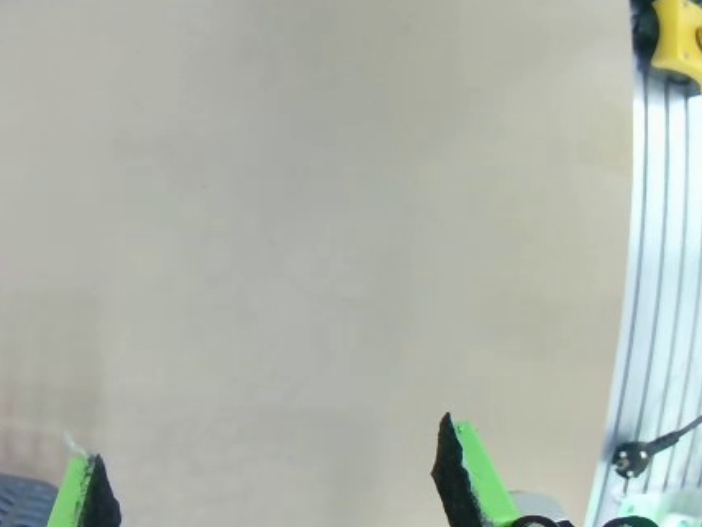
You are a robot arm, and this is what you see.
Query: distance point column 351, row 181 and point column 697, row 391
(A) 47 cm (B) 88 cm (C) 305 cm (D) 164 cm
Result: A
Query: I want to know how far point column 351, row 181 is from the camera.
(A) 124 cm (B) 61 cm (C) 251 cm (D) 30 cm
Result: D
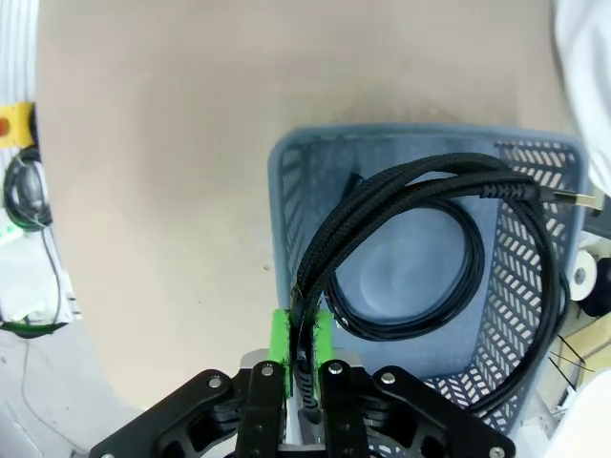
Query: distance point column 145, row 19 and the coil @ column 419, row 191
(A) 54 cm (B) 32 cm (C) 91 cm
Result: B
Query: I want to know how far the coil @ column 419, row 191 is from the camera.
(A) 46 cm (B) 89 cm (C) 12 cm (D) 24 cm
Result: C
